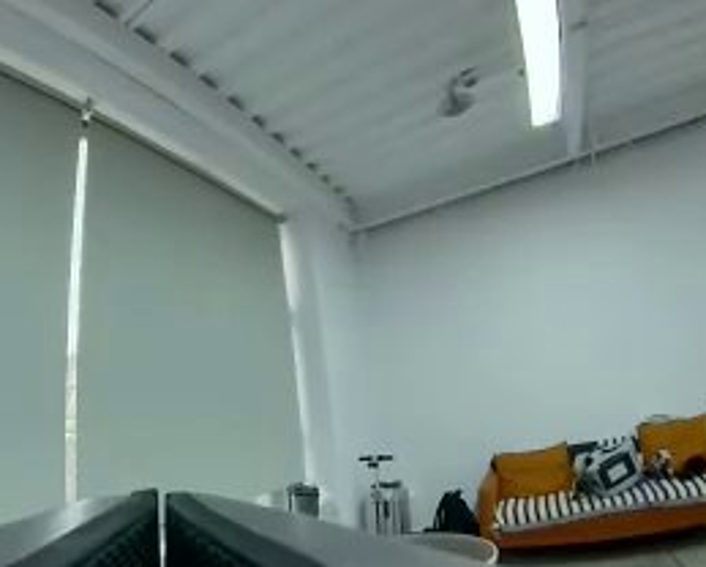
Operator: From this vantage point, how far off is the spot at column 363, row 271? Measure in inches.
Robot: Estimated at 166.2 inches.
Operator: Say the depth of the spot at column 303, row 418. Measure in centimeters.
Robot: I'd estimate 288.6 centimeters.
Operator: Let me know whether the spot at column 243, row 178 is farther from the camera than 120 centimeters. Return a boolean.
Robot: true
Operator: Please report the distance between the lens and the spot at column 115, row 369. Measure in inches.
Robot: Maybe 58.7 inches.
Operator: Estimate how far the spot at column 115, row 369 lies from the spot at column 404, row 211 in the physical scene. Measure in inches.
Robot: Close to 122.2 inches.
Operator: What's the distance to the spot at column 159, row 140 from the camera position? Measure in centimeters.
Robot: Its depth is about 205.7 centimeters.
